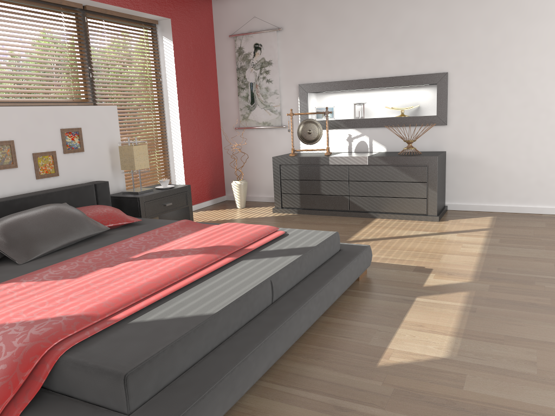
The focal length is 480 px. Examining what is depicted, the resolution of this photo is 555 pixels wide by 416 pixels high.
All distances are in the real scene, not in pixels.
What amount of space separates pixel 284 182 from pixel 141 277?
3.10 metres

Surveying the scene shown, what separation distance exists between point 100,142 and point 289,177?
1.91 meters

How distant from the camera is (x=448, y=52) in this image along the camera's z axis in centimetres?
466

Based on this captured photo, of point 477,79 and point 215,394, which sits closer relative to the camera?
point 215,394

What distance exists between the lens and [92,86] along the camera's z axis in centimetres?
449

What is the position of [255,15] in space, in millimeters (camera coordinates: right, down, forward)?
(-258, -2205, 5515)

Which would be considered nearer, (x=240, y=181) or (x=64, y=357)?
(x=64, y=357)

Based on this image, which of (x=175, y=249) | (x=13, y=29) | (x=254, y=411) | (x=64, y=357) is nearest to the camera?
(x=64, y=357)

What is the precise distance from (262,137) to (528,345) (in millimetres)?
4156

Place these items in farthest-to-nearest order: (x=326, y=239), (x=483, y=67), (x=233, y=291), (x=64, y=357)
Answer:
(x=483, y=67) > (x=326, y=239) > (x=233, y=291) > (x=64, y=357)

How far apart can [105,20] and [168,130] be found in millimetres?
1304

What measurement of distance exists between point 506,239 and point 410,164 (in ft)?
3.66

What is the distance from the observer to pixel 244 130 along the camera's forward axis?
587 cm

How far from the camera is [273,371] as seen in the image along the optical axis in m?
2.00

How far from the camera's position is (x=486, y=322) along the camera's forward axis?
2348 millimetres

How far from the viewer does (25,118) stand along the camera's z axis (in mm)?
3569

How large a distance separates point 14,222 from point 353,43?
3.72 metres

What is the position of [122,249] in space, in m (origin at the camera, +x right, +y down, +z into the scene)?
(-0.87, 0.24, 2.71)

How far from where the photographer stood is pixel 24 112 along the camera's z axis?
3565 mm

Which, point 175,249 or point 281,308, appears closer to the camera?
point 281,308

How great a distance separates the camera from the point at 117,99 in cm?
474

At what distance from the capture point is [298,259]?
2.50 meters

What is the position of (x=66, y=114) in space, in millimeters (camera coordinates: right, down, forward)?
(-1705, -761, 3891)
